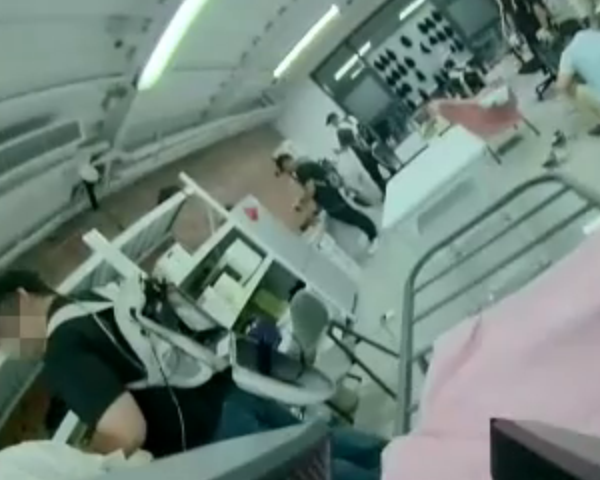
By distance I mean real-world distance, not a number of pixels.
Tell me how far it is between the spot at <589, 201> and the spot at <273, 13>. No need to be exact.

Approximately 4.1 meters

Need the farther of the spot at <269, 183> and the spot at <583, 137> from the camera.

The spot at <269, 183>

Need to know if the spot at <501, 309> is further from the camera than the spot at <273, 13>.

No

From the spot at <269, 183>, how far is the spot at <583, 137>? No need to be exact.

Approximately 4.1 meters

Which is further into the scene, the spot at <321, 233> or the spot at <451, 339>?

The spot at <321, 233>

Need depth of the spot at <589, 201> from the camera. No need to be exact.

Approximately 0.4 meters

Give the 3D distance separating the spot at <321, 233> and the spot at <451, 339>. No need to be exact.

Approximately 3.2 meters

